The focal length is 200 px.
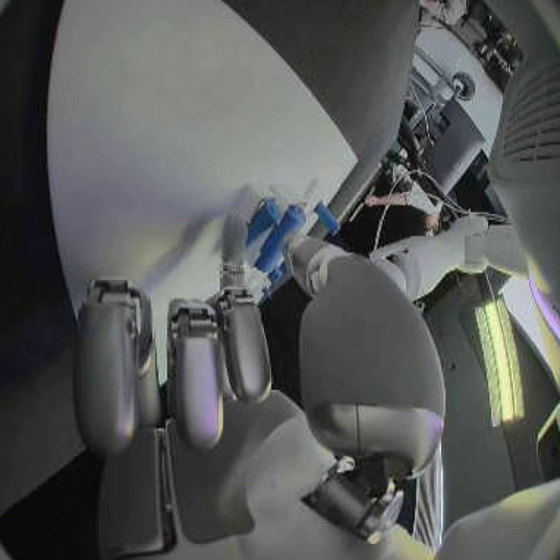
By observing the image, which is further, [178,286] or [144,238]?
[178,286]

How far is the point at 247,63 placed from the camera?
0.07 m

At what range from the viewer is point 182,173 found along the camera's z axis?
0.264 ft

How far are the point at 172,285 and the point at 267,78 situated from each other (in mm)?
124

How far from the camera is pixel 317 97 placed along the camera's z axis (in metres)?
0.12

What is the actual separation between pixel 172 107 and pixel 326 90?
114 millimetres

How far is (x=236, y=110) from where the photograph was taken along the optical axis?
0.08 meters

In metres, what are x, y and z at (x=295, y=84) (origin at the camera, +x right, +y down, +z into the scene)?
(0.010, -0.091, 0.094)

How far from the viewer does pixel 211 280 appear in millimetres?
185

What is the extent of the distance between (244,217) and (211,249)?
33 millimetres

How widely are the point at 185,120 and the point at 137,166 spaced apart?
0.94 inches

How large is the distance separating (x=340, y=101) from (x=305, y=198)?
10.4 cm

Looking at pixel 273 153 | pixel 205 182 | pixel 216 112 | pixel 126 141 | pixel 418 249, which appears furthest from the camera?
pixel 418 249

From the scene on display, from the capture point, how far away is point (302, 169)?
17.9cm

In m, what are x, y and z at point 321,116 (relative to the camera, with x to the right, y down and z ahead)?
(0.035, -0.106, 0.139)

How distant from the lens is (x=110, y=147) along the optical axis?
0.04 m

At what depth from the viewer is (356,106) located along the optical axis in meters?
0.17

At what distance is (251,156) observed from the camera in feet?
0.37

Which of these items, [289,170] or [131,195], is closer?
[131,195]

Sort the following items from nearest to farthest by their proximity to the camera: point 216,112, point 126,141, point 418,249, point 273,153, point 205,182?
point 126,141, point 216,112, point 205,182, point 273,153, point 418,249

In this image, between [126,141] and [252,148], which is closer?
[126,141]

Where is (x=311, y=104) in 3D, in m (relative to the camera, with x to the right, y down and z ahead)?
(0.024, -0.099, 0.119)

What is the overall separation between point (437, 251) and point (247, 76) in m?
0.49
